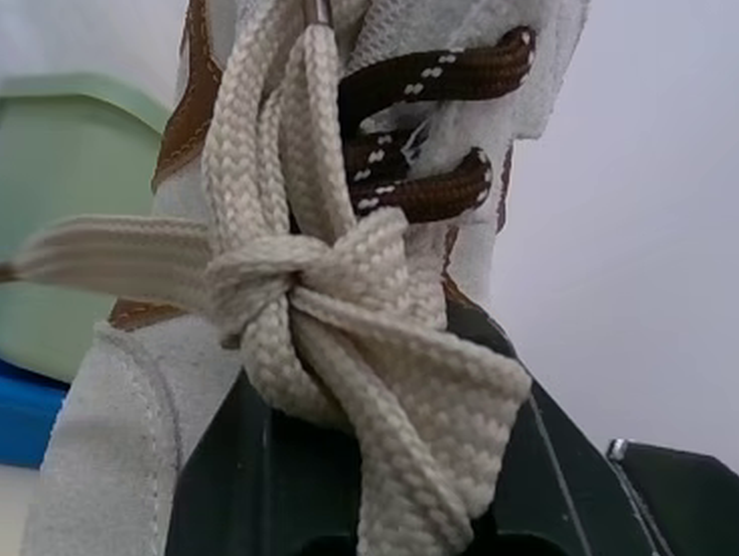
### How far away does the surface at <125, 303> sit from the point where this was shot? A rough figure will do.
Approximately 4in.

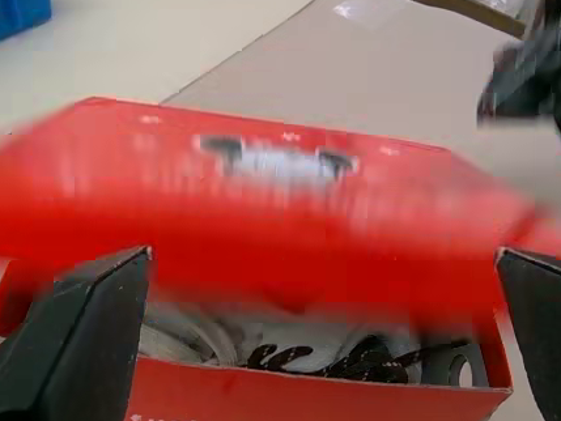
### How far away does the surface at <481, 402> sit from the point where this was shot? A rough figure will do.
Approximately 8in.

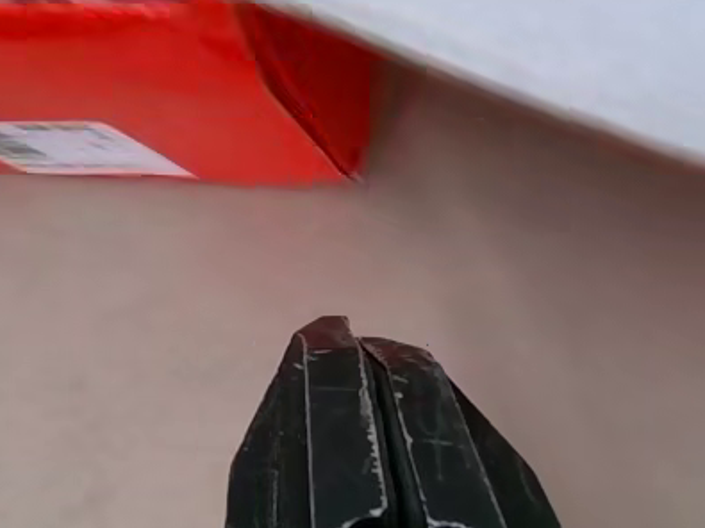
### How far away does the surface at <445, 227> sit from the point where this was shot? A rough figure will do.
Approximately 6in.

